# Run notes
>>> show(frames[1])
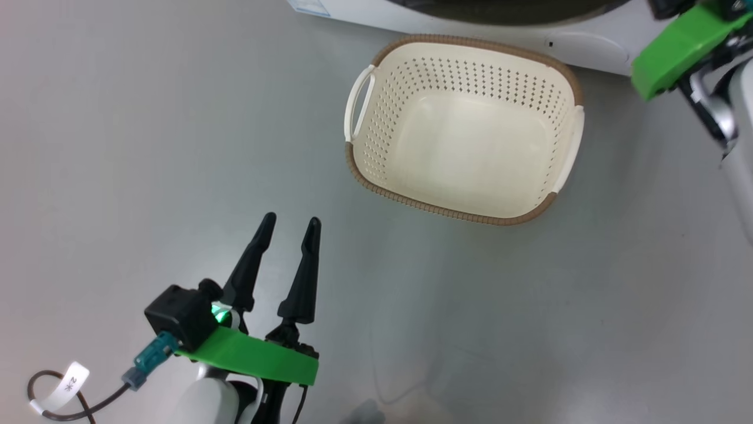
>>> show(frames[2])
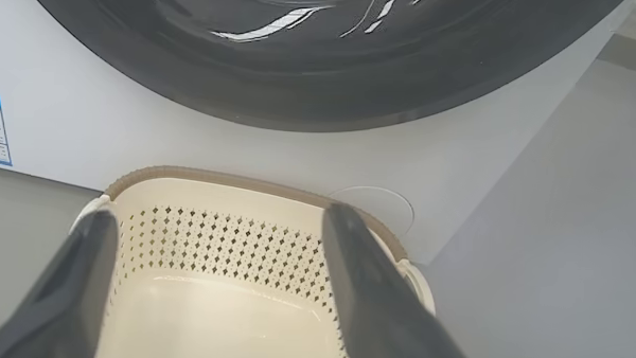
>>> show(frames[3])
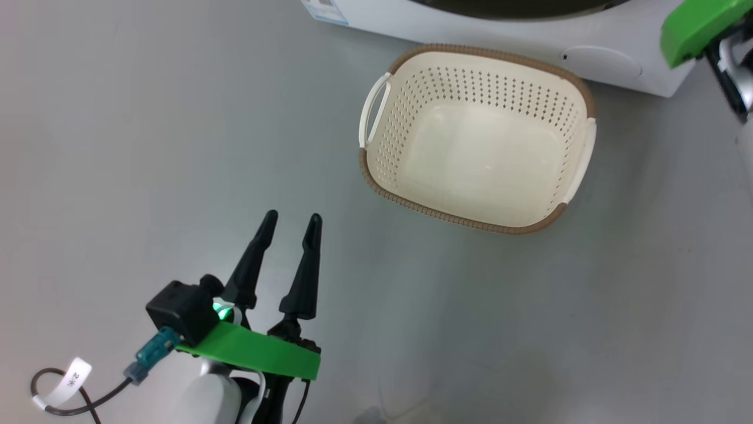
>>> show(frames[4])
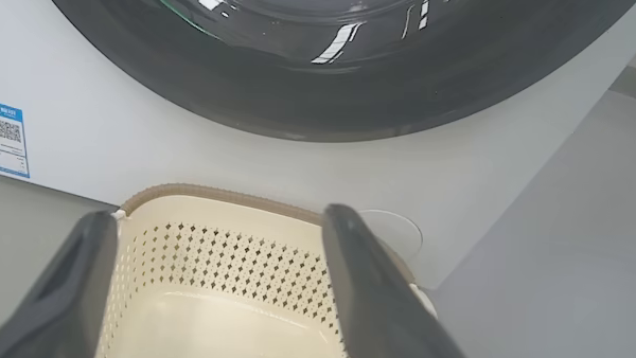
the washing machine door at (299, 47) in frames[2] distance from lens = 15.1 in
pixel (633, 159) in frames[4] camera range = 42.7 in
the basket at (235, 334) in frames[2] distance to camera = 20.8 in
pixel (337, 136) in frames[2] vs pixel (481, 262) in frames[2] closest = pixel (337, 136) in frames[2]
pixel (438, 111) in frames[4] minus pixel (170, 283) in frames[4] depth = -5.5 in
